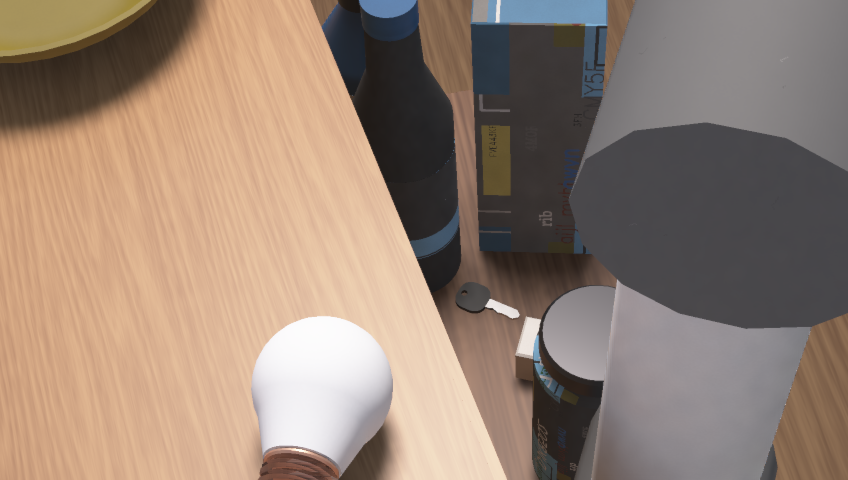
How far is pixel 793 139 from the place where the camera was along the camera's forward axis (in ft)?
1.09

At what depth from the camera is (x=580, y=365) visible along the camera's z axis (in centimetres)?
72.1

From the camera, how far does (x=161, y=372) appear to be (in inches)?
20.58

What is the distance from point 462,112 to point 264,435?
0.56 metres

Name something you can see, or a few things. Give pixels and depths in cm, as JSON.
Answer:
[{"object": "box", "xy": [533, 116], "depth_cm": 82.4}, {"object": "bottle", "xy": [411, 135], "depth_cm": 79.9}]

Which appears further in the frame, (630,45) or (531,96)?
(531,96)

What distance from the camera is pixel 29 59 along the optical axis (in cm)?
58.3

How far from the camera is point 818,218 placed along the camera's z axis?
1.155 ft

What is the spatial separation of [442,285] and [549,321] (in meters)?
0.19

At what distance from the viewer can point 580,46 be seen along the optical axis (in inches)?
30.54

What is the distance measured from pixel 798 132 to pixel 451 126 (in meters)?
0.49

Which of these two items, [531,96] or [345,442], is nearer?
[345,442]

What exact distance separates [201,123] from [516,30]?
0.23 meters

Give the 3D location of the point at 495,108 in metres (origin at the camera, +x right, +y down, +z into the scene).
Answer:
(0.040, -0.074, 0.821)

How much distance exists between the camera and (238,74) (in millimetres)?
606

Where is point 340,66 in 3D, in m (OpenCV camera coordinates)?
(-0.050, -0.104, 0.871)

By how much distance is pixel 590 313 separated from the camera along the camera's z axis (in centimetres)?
73.9

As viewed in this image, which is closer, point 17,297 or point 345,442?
point 345,442
